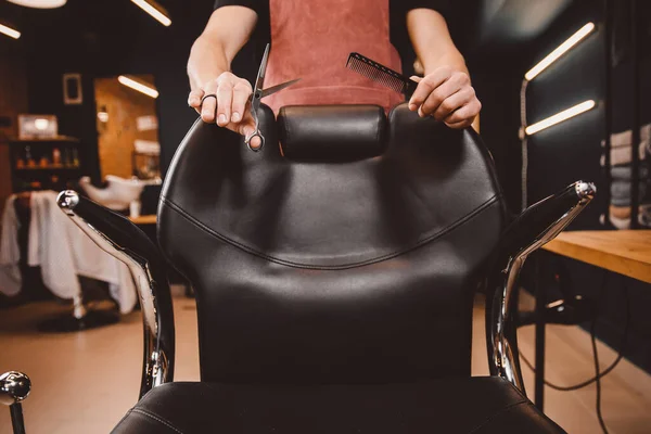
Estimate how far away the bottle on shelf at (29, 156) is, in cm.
599.2
